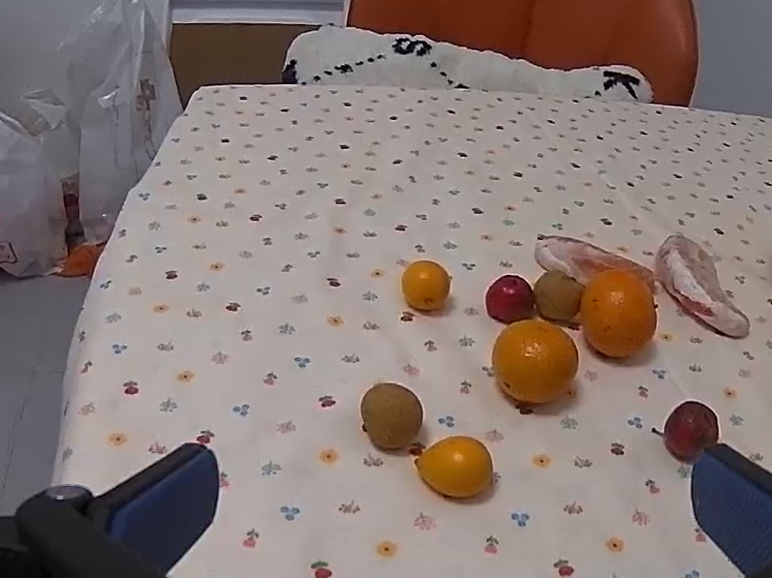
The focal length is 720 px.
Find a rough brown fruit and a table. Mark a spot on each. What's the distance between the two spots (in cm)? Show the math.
Rough brown fruit: pixel (391, 414), depth ≈ 28.8 cm
Table: pixel (294, 175), depth ≈ 47.7 cm
Offset in the image plane ≈ 15.1 cm
Depth offset = 47.7 - 28.8 = 18.9 cm
Straight-line distance = √(offset in the image plane² + depth offset²) = √(15.1² + 18.9²) = 24.2 cm
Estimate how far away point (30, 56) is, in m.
1.58
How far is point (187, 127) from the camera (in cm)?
51.9
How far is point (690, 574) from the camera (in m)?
0.26
